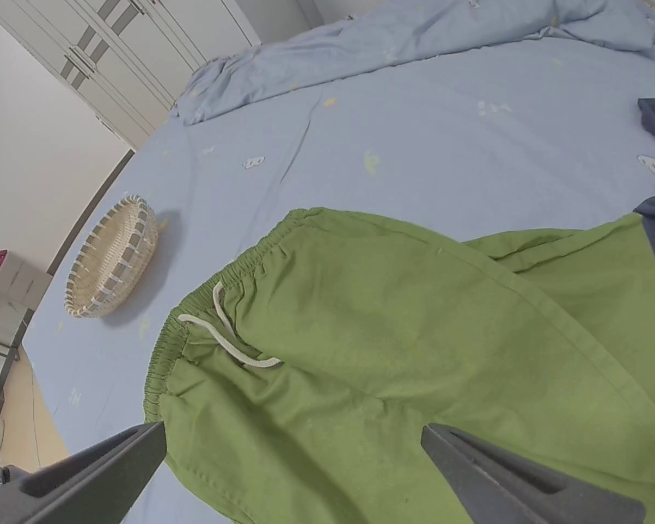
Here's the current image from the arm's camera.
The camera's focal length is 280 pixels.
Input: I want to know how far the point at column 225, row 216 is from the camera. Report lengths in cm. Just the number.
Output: 44.4
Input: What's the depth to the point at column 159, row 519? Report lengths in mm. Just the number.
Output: 201
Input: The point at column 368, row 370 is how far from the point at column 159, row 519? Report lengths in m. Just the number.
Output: 0.297
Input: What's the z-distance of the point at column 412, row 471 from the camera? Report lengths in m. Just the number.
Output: 0.174
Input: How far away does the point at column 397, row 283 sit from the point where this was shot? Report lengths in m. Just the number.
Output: 0.239
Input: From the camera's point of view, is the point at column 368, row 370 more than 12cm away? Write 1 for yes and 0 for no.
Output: 1
